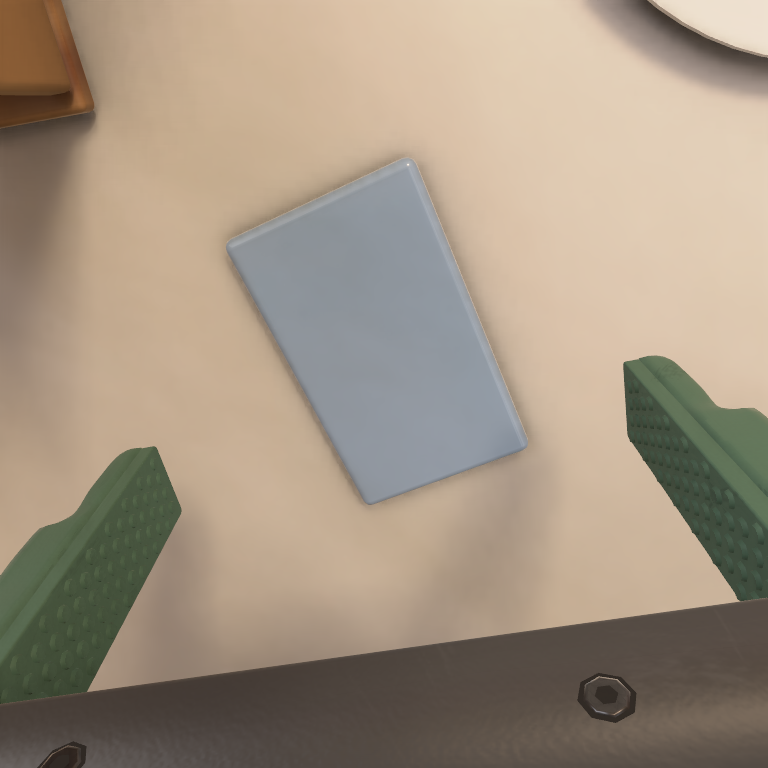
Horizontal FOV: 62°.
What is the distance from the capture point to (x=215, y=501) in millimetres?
225

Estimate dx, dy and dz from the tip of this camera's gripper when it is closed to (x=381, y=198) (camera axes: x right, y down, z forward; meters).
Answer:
(-0.002, -0.065, 0.023)

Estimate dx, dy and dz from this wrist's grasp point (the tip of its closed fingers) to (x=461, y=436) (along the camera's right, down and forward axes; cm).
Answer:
(2.4, 0.3, 5.3)

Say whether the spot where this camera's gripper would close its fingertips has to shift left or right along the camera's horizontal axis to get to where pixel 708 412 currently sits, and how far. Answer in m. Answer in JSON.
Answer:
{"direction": "right", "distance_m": 0.057}

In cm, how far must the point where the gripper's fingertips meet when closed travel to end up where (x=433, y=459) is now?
6.0

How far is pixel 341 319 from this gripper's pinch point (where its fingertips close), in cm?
5.2

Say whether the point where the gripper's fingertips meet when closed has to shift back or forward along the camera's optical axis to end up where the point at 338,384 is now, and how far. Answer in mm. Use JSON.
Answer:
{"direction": "forward", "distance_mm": 46}

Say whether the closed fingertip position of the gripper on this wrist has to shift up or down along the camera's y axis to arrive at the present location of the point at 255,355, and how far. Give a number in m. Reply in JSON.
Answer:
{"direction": "up", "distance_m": 0.023}

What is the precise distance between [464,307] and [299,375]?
55 mm

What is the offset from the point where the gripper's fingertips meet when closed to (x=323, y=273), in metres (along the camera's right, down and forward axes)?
(-0.019, -0.046, 0.032)

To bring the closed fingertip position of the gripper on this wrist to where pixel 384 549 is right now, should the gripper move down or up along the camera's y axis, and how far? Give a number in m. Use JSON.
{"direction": "down", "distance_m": 0.047}

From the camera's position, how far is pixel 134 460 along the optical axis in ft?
0.485

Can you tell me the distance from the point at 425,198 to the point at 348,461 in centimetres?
8.8

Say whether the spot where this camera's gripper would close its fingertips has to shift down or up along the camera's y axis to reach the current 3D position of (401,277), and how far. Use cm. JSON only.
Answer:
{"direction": "up", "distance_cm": 4.4}

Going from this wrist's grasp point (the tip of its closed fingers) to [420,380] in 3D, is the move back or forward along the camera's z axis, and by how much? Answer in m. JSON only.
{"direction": "forward", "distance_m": 0.045}

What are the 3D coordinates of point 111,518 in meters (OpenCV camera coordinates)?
(-0.056, 0.027, 0.129)

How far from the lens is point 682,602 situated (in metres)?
0.240

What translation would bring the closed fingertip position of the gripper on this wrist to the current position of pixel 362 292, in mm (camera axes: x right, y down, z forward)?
(-7, -40, 34)

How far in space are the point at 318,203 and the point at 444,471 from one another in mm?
95

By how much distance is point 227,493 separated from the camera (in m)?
0.223
